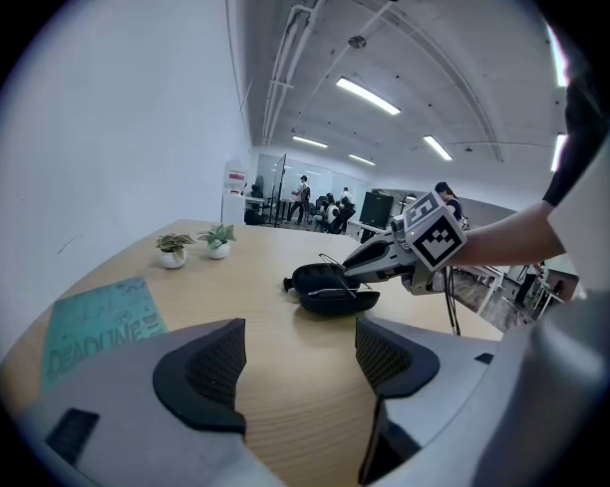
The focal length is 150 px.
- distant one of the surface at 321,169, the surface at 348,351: The surface at 321,169
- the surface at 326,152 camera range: 4.80 meters
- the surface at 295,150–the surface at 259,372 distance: 5.58 meters
